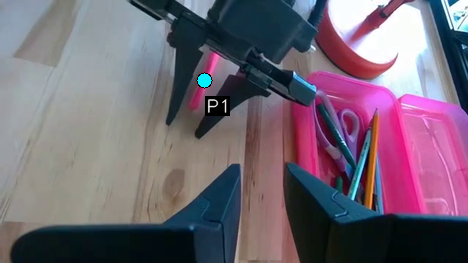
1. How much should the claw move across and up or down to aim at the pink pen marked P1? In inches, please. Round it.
left by 2 in, up by 1 in
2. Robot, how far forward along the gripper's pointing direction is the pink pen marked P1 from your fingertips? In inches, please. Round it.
6 in
